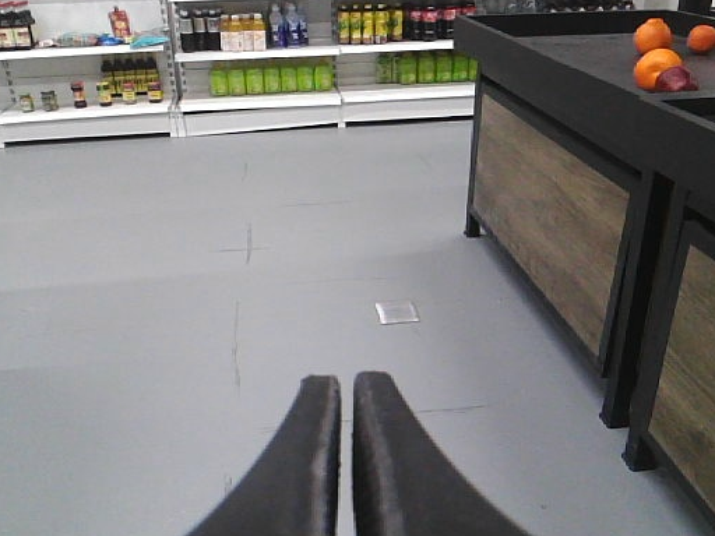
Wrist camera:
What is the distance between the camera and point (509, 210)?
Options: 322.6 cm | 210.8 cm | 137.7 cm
210.8 cm

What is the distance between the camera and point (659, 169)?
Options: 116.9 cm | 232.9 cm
116.9 cm

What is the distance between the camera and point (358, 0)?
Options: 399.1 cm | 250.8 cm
399.1 cm

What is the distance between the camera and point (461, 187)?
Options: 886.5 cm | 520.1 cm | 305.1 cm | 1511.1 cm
305.1 cm

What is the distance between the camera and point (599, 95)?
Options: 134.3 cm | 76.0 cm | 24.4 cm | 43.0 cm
134.3 cm

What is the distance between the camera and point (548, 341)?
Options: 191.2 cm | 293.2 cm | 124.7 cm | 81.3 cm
191.2 cm

